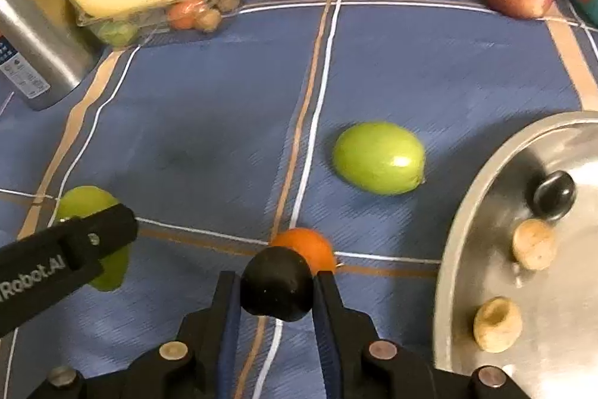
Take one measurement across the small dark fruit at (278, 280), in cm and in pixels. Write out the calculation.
Actual span: about 2.4 cm
Edge pixels: (271, 317), (286, 247)
Span in the image = sqrt((286 - 271)^2 + (317 - 247)^2) = 72 px
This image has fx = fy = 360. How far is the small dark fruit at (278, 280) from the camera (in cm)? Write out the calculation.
Distance = focal length * actual span / span in the image = 360 * 2.4 / 72 = 12.0 cm
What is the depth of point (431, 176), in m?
0.195
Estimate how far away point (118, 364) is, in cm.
19.0
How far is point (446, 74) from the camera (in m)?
0.223
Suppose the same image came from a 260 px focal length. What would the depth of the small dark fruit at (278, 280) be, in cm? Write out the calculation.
Distance = focal length * actual span / span in the image = 260 * 2.4 / 72 = 8.7 cm
